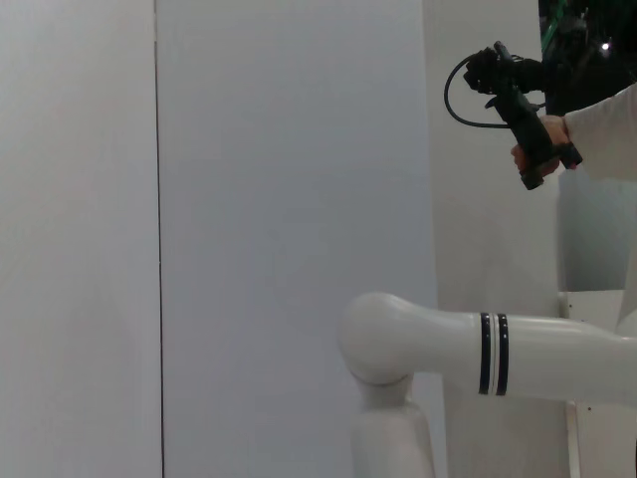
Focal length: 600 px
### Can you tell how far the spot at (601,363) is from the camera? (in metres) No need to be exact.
It's 0.51m away.

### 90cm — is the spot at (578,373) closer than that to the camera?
Yes.

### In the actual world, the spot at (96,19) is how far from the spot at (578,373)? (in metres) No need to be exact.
That's roughly 0.63m.

